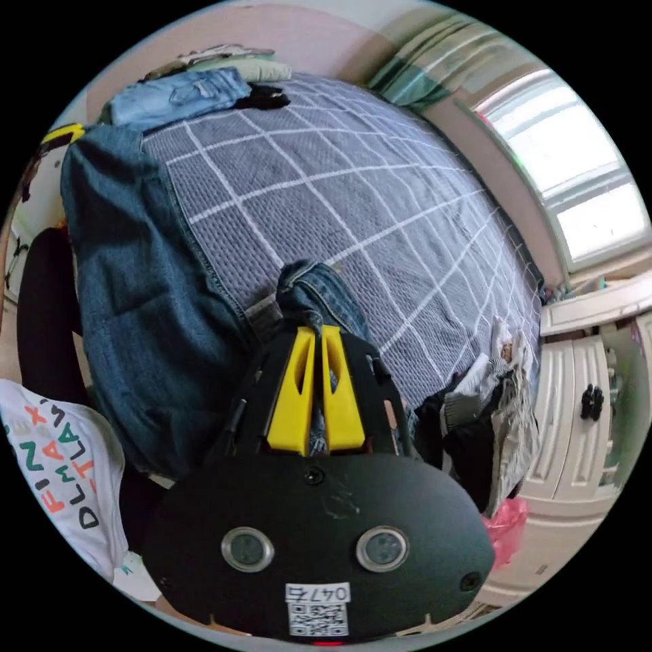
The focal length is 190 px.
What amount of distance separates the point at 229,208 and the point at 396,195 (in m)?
0.42

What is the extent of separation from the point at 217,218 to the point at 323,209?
192 mm

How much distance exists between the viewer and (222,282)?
23.6 centimetres

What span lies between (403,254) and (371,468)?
17.11 inches

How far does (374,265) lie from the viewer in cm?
35.1

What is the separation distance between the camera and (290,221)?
293 mm

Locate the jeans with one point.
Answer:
(156, 305)

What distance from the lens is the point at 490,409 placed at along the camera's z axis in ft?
0.78

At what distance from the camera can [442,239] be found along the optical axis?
476 millimetres

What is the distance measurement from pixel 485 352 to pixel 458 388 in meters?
0.28

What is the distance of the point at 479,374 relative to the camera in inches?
13.93

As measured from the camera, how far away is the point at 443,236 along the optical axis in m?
0.48

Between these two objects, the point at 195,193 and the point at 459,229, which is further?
the point at 459,229

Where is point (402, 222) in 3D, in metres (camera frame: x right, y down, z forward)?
(0.185, -0.267, 0.409)

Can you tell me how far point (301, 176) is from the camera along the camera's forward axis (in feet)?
1.03

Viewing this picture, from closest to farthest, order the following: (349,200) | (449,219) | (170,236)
(170,236)
(349,200)
(449,219)

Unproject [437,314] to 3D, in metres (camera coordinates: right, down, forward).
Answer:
(0.260, -0.039, 0.410)

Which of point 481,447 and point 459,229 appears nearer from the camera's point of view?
point 481,447
